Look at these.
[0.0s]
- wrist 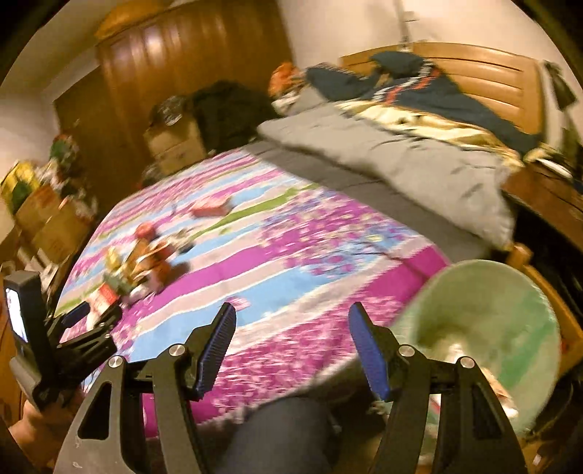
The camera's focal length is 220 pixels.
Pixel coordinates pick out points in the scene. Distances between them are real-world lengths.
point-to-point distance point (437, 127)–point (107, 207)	298.2 centimeters.
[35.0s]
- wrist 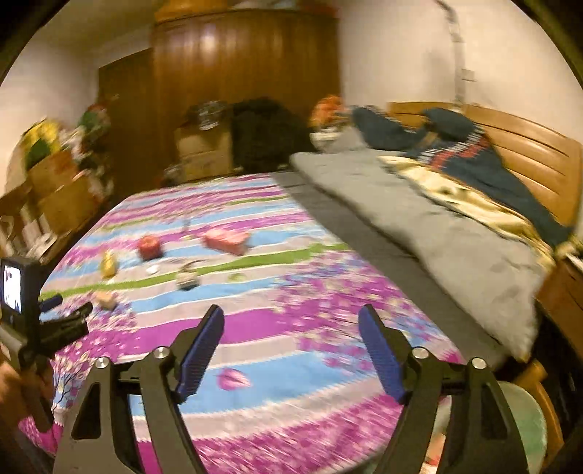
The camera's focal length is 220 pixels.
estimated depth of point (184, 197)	102.0 centimeters.
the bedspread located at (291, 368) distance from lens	28.6 centimeters.
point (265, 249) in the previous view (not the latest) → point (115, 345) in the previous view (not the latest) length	33.6 centimeters.
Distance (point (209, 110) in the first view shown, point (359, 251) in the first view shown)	182.9 centimeters.
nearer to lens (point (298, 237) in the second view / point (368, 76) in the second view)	Point (298, 237) in the second view.
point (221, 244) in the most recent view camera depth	56.8 centimeters.
